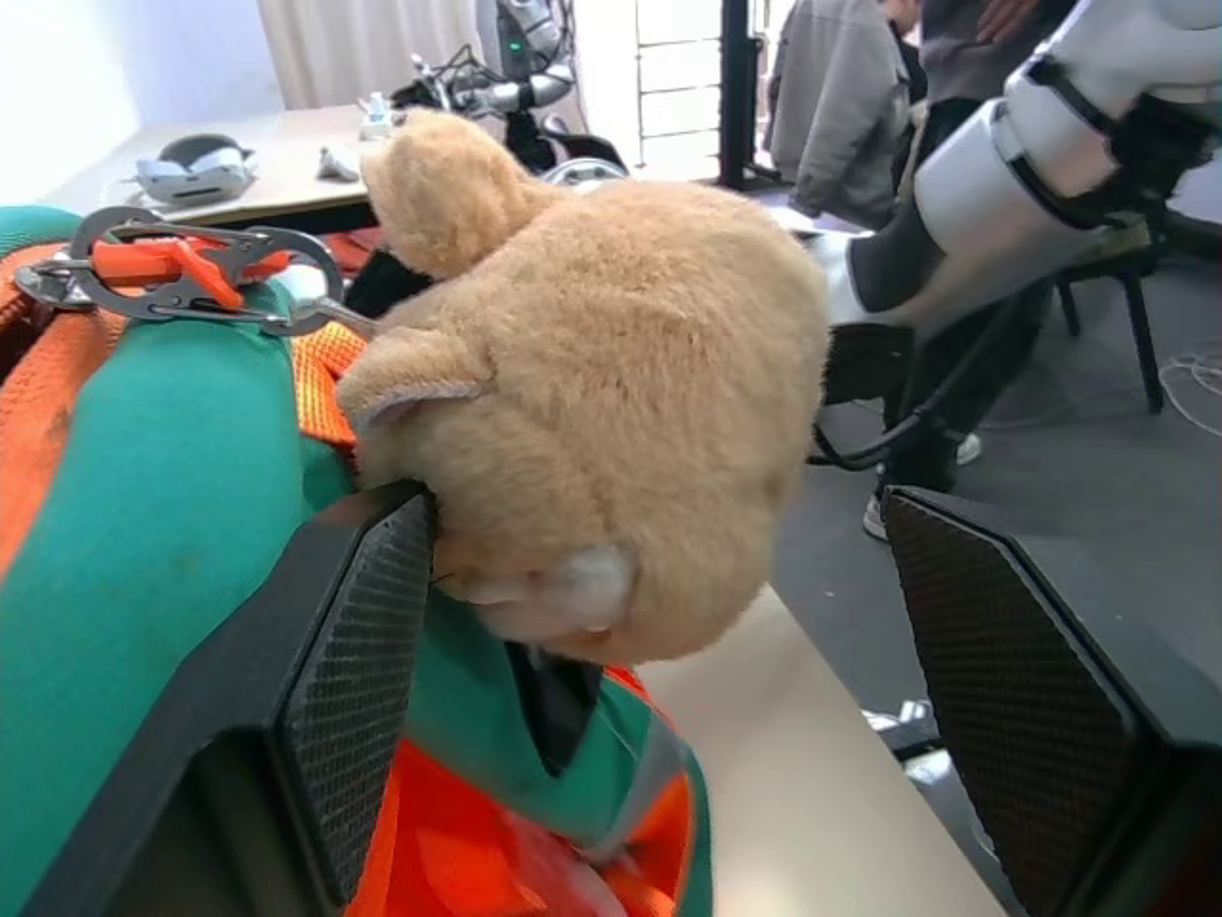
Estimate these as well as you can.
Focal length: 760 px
<question>How wide should I open the fingers to get around the tan plush toy? No need to be exact.</question>
<answer>About 7 centimetres</answer>
<question>From the camera, how far is the tan plush toy? No need to be exact.</question>
<answer>About 11 centimetres</answer>
